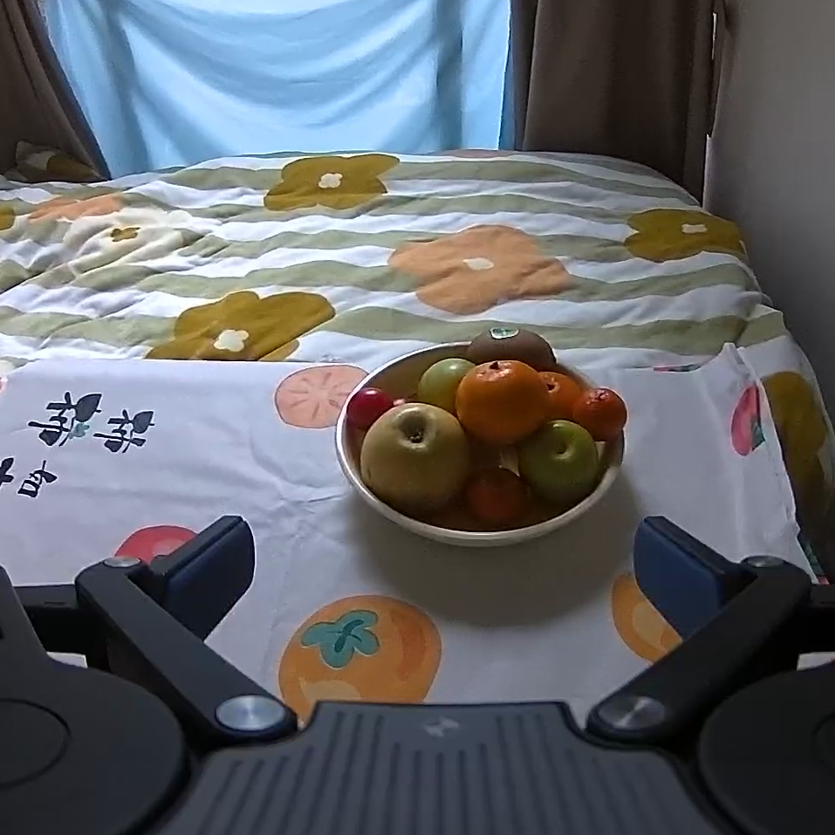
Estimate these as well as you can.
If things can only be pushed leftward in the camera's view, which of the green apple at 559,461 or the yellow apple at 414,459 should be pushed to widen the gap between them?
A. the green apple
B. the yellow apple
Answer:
B
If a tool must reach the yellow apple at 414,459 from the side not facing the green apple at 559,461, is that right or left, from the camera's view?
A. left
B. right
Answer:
A
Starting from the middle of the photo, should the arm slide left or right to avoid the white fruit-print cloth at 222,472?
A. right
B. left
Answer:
A
